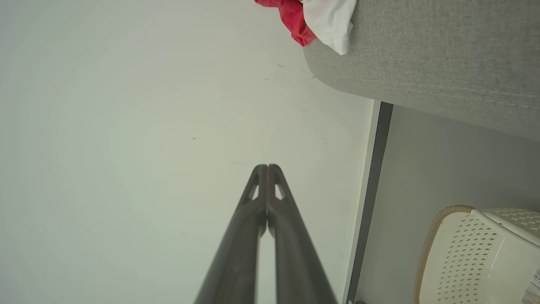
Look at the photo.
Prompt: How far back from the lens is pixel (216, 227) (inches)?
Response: Relative to the camera, pixel (216, 227) sits at a depth of 29.7 in.

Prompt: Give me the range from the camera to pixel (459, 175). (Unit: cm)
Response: Pixel (459, 175) is at a depth of 46.4 cm.

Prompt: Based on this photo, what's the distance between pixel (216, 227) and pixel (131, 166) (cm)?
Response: Measured point to point, pixel (216, 227) and pixel (131, 166) are 32.9 cm apart.

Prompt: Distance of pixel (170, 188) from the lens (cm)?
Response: From the lens, pixel (170, 188) is about 68.5 cm away.

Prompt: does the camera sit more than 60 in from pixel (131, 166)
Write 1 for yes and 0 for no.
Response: 0

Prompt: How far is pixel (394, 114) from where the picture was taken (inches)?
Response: From the lens, pixel (394, 114) is about 25.8 in away.

